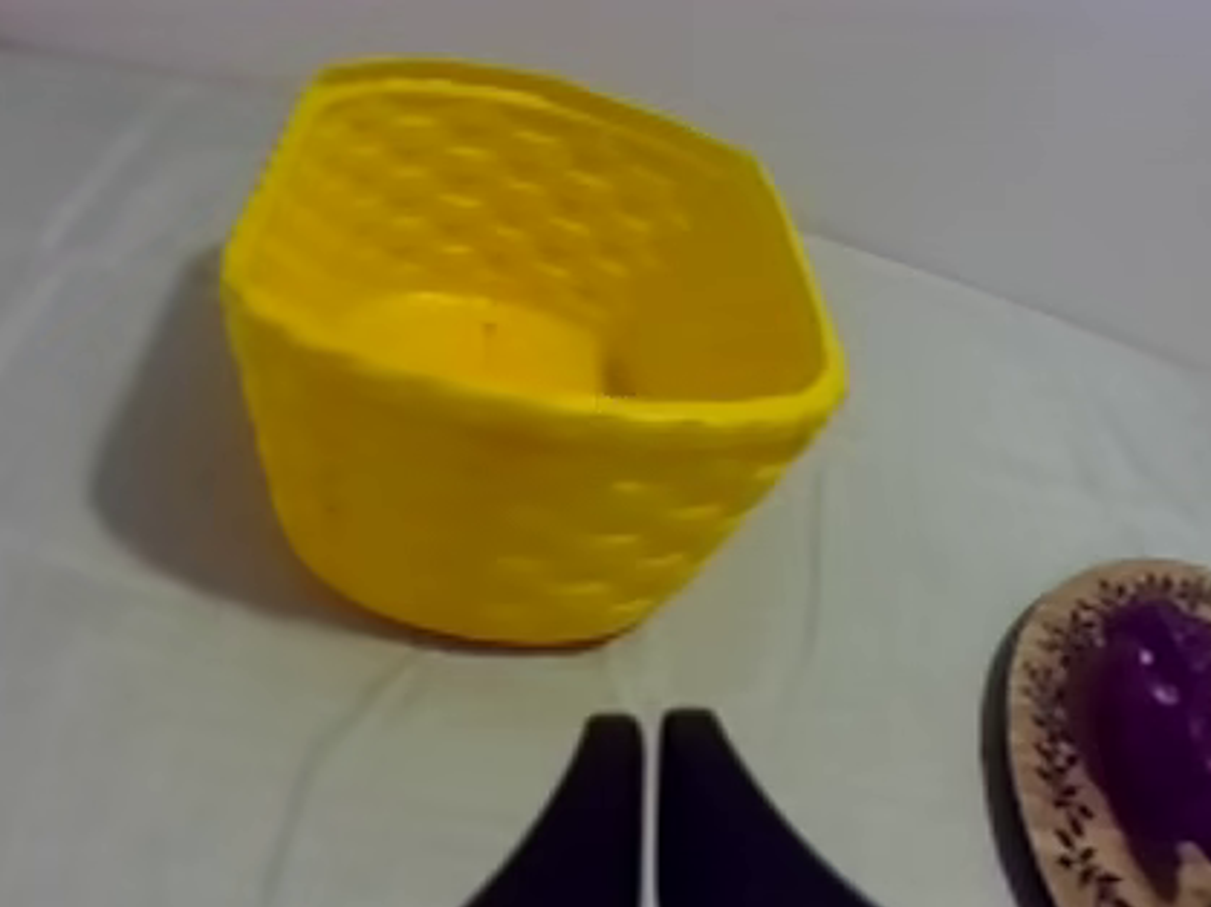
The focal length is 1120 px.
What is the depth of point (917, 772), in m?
0.378
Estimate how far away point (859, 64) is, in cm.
63.5
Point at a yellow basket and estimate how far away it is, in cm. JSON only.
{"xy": [539, 348], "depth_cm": 50.2}
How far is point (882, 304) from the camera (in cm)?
67.3
